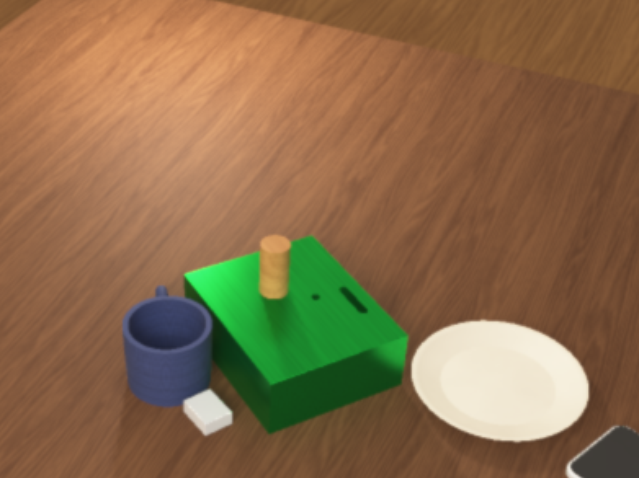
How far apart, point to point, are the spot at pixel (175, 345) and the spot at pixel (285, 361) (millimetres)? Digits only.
122
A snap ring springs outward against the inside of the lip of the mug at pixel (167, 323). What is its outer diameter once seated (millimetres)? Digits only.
63
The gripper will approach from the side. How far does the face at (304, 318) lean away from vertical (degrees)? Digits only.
90
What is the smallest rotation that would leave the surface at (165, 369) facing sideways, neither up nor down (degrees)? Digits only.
1
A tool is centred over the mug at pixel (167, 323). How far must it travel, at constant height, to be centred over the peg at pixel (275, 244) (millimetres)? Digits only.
100
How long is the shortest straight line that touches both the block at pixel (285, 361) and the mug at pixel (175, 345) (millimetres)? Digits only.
6
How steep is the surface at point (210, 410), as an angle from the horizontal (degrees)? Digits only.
1
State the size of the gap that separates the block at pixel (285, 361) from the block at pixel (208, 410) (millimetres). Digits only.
21
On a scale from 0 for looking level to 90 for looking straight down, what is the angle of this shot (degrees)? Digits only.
36
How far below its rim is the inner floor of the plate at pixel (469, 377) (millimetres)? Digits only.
8
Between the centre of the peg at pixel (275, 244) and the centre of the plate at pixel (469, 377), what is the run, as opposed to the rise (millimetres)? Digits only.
196
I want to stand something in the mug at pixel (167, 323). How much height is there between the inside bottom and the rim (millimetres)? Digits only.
53
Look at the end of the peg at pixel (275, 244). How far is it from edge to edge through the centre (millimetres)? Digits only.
25
